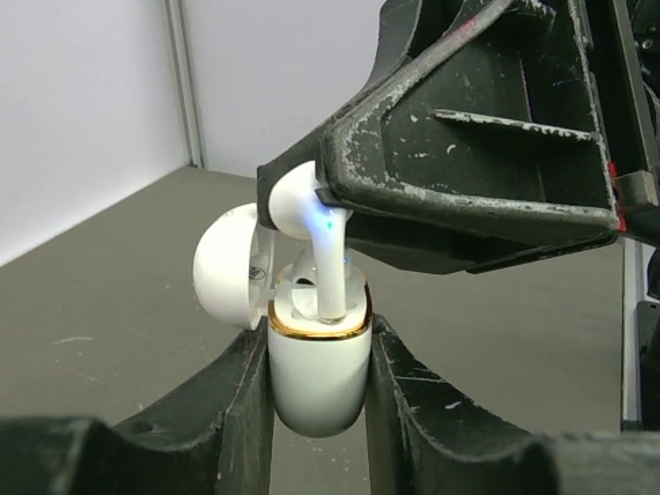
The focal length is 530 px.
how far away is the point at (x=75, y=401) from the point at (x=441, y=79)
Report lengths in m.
about 0.454 m
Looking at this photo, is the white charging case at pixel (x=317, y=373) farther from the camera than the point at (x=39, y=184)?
no
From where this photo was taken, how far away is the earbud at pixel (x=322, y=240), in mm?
about 103 mm
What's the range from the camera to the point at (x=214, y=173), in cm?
about 91.7 cm
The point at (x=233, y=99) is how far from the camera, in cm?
about 91.6 cm
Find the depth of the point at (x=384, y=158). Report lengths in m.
about 0.105 m
